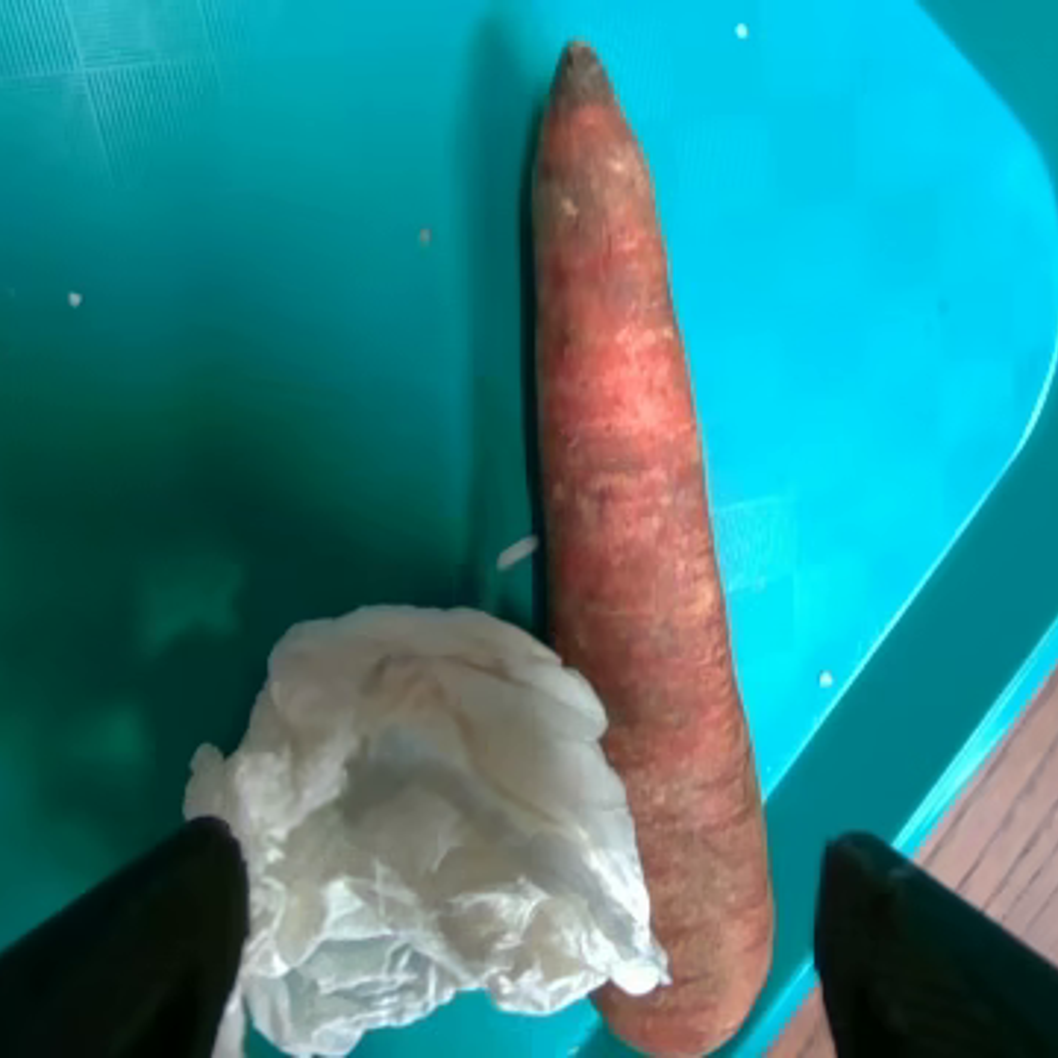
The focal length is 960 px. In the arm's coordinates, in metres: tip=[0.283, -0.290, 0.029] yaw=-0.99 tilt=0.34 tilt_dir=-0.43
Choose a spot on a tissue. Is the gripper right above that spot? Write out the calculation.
Tissue: pixel (430, 824)
Where the gripper would land: (525, 869)
Error right in the image ≈ -0.008 m
Error up in the image ≈ 0.005 m
Image right, in the arm's axes = (cos(yaw), sin(yaw)) = (cos(-0.99), sin(-0.99)) = (0.549, -0.836)
Image up, in the arm's axes = (-sin(yaw), cos(yaw)) = (0.836, 0.549)
Move = error right × image right + error up × image up = -0.008 × (0.549, -0.836) + 0.005 × (0.836, 0.549) = (0.000, 0.009) m
New position = tip + move = (0.283, -0.290) + (0.000, 0.009) = (0.283, -0.281) m
Distance to move = √(0.000² + 0.009²) = 0.009 m
Lined up (within 0.02 m)? 0.009 < 0.02, so yes
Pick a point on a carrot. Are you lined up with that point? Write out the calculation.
Carrot: pixel (636, 559)
Where the gripper would land: (525, 869)
Error right in the image ≈ 0.018 m
Error up in the image ≈ 0.027 m
Image right, in the arm's axes = (cos(yaw), sin(yaw)) = (cos(-0.99), sin(-0.99)) = (0.549, -0.836)
Image up, in the arm's axes = (-sin(yaw), cos(yaw)) = (0.836, 0.549)
Move = error right × image right + error up × image up = 0.018 × (0.549, -0.836) + 0.027 × (0.836, 0.549) = (0.032, 0.000) m
New position = tip + move = (0.283, -0.290) + (0.032, 0.000) = (0.315, -0.290) m
Distance to move = √(0.032² + 0.000²) = 0.032 m
Lined up (within 0.02 m)? 0.032 ≥ 0.02, so no
